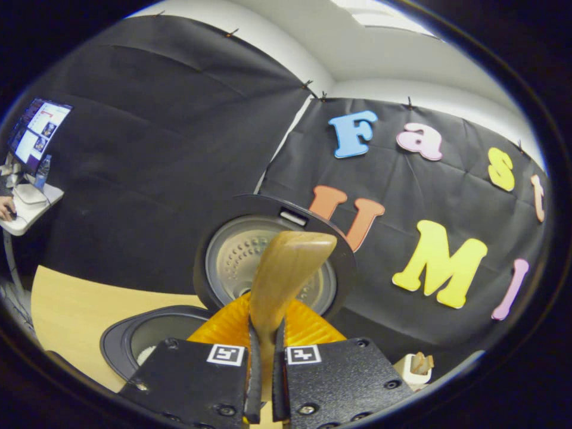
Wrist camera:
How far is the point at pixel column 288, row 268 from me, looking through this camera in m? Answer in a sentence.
The point at pixel column 288, row 268 is at a depth of 0.089 metres.
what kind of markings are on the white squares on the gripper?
black blocky tag patterns
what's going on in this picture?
a fisheye view shows a gripper holding a wooden utensil over a round metal pot-like thing, with black cloth and colorful letters behind it.
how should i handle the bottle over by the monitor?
grip it gently around the middle and keep it upright so it doesn't tip or spill.
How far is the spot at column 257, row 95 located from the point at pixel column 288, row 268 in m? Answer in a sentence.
Between the spot at column 257, row 95 and the point at pixel column 288, row 268, the distance is 1.200 metres.
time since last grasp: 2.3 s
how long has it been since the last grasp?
it's been 2.3 seconds since the last grasp.
